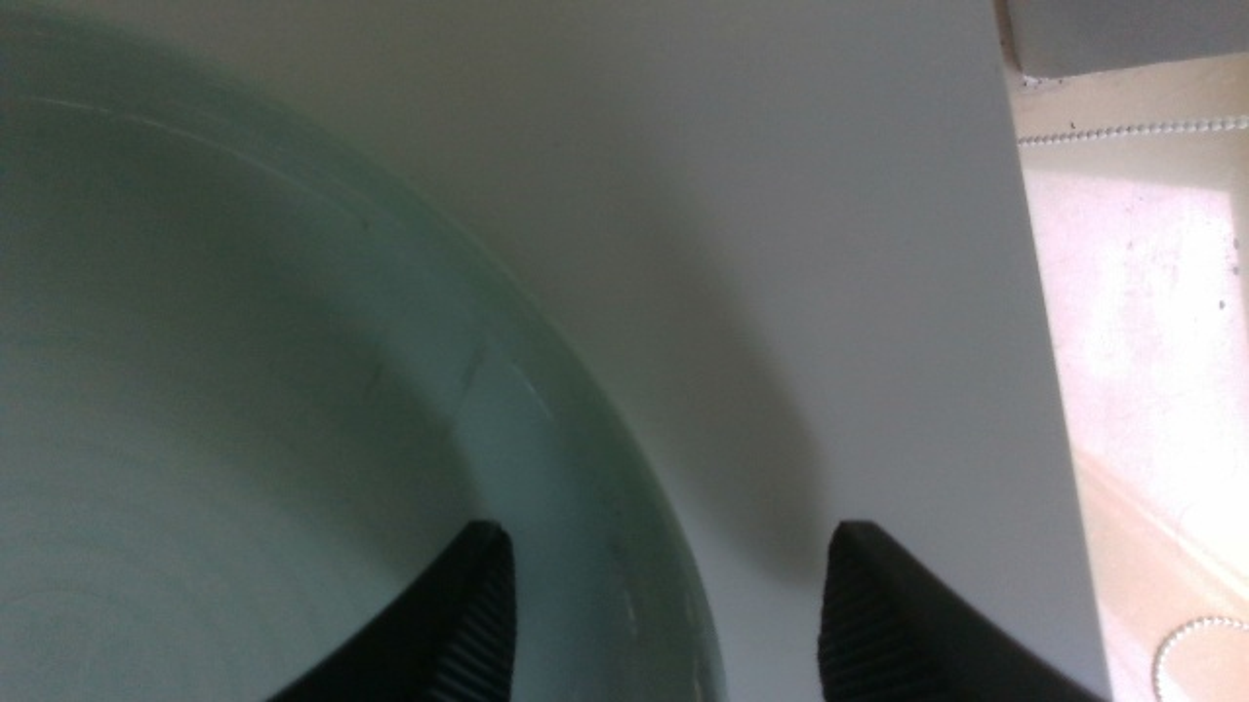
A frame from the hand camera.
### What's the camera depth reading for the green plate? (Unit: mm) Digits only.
121

